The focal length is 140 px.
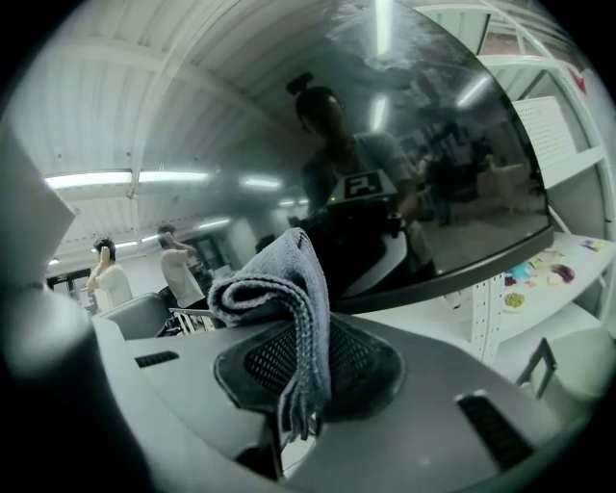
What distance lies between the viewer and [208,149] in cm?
159.2

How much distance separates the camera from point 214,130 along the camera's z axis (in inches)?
52.73

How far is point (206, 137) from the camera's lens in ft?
4.535

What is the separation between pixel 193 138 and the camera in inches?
50.96

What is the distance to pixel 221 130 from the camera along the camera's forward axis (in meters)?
1.390
